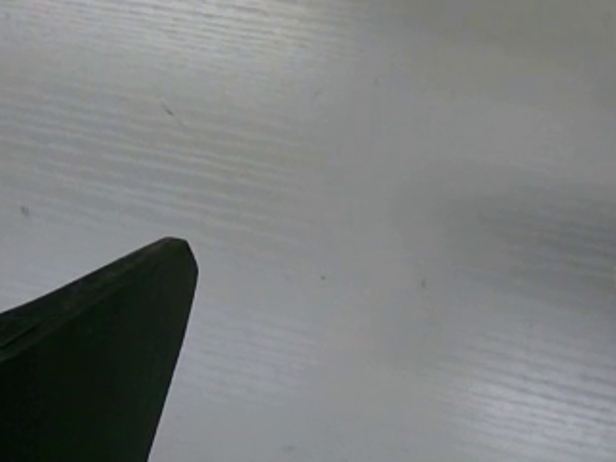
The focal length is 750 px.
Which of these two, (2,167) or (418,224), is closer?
(418,224)

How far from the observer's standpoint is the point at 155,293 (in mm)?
139

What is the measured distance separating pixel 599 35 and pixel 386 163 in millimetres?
91

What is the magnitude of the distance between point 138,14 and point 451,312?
163mm

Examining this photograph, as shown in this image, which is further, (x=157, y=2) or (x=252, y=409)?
(x=252, y=409)

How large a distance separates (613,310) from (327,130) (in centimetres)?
12.8

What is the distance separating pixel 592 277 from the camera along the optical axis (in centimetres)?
27.3

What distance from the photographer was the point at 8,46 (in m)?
0.300

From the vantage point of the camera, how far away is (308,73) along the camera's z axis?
0.278m

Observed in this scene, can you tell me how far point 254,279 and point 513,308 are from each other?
101mm

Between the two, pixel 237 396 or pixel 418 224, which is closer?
pixel 418 224

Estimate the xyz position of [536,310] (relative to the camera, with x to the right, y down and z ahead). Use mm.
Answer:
(87, 30, 280)

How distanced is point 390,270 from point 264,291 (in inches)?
1.97

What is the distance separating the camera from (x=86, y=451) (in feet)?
0.381

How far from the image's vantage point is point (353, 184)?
0.931ft

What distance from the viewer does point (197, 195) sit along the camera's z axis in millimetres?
298

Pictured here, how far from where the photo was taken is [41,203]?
1.023ft

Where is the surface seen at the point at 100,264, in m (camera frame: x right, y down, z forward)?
(-0.080, 0.012, 0.313)

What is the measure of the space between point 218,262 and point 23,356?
204 mm

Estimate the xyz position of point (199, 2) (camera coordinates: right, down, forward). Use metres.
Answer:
(-0.040, -0.085, 0.281)

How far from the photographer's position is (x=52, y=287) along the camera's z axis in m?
0.319
